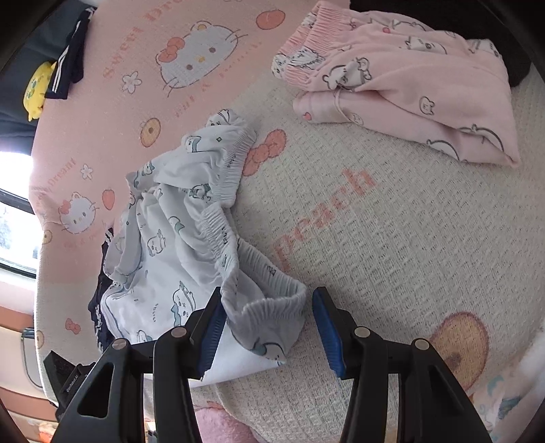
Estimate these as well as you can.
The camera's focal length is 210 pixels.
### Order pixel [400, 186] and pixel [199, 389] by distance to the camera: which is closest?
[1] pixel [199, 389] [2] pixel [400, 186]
2

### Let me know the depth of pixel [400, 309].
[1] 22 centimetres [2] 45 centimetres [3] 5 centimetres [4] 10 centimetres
4

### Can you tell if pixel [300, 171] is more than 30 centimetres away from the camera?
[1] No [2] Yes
1

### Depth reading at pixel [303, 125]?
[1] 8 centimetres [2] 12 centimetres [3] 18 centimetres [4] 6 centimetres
3

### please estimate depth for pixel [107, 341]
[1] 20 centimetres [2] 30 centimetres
2

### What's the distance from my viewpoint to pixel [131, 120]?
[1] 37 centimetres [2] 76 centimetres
1

